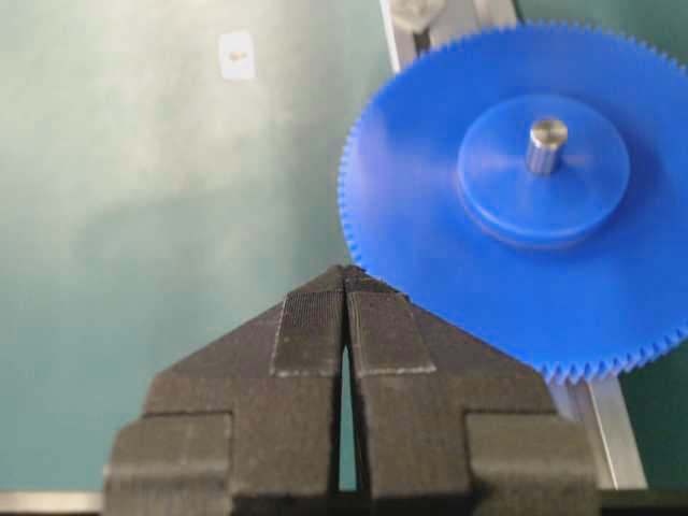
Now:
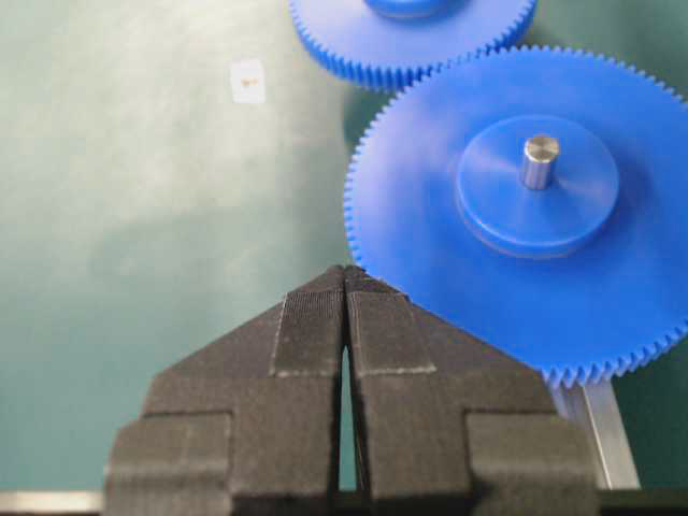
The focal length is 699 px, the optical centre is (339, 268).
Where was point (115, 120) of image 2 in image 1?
[97, 97]
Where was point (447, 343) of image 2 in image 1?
on the gripper
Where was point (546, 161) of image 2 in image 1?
[553, 146]
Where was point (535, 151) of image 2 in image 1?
[542, 134]
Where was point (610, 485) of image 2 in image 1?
[615, 484]
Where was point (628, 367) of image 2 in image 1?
[636, 363]
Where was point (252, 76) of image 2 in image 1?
[240, 50]
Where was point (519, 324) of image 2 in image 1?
[523, 318]
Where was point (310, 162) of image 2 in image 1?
[302, 142]
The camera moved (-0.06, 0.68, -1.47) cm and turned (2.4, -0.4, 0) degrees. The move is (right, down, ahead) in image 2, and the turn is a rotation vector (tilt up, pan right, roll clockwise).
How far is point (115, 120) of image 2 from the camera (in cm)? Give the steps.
Same point in image 1: (97, 97)
Lens distortion: small
Corrected for the turn = (97, 97) rotated by (-2.4, 0.4, 0) degrees = (105, 128)
Shift in x = 105 - 115 = -10 px
Pixels from centre = 105 - 339 = -234 px
Depth = (focal length * move right - pixels from centre * move ahead) / shift = (699 * (-0.06) - (-234) * (-1.47)) / (-10) = (-41.94 - 343.98) / (-10) = -385.92 / (-10) = 38.6 cm
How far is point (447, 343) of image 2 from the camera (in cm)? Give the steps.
Same point in image 1: it moves with the camera, so can't triangulate
Depth by eye ≈ 10.4 cm
